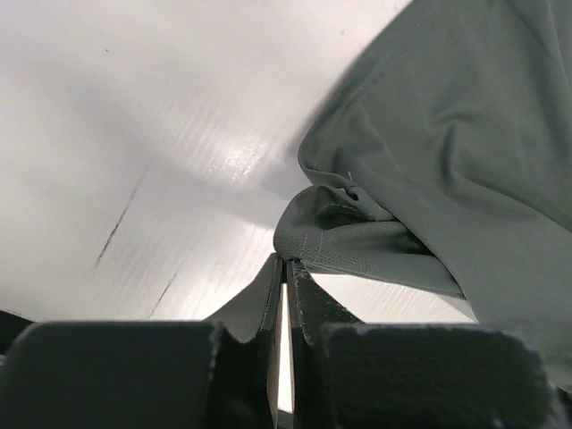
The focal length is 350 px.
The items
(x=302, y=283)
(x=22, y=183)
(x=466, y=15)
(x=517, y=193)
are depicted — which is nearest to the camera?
(x=302, y=283)

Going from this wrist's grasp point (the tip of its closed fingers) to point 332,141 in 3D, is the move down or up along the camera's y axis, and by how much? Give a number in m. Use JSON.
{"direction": "up", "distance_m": 0.063}

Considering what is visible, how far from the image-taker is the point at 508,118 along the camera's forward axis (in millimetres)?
227

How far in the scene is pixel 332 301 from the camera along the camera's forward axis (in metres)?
0.091

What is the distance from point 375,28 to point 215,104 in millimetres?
103

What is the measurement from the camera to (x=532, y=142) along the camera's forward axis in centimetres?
23.4

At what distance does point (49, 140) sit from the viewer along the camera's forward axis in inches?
6.78

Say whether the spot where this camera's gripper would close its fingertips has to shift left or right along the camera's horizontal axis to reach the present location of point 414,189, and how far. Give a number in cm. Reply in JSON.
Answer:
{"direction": "right", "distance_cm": 8.1}

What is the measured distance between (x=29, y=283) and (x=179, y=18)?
158mm

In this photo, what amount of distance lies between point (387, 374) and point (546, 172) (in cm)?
27.3

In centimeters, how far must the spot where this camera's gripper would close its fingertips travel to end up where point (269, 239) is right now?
6.2

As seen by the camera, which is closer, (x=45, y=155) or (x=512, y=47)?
(x=45, y=155)

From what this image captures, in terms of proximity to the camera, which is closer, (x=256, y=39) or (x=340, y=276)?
(x=256, y=39)

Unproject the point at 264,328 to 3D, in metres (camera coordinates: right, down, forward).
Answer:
(-0.005, 0.022, 0.072)

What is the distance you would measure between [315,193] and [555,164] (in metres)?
0.174

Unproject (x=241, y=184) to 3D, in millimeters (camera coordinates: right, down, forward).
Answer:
(-26, -20, 199)

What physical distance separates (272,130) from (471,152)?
0.425 ft

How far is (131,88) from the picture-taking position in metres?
0.177

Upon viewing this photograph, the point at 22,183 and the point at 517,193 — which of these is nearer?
the point at 22,183

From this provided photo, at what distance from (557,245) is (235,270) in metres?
0.225

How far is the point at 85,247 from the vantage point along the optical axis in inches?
7.31

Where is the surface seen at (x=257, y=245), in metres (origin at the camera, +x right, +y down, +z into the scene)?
(-0.018, 0.015, 0.209)

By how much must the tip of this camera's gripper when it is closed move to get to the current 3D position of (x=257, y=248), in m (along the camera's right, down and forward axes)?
(-0.016, -0.001, 0.060)

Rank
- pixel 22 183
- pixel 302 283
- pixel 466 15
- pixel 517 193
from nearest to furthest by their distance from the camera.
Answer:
pixel 302 283 → pixel 22 183 → pixel 466 15 → pixel 517 193

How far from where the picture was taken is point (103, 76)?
0.172 meters

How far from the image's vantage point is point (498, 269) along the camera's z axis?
0.234 m

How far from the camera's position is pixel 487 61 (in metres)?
0.221
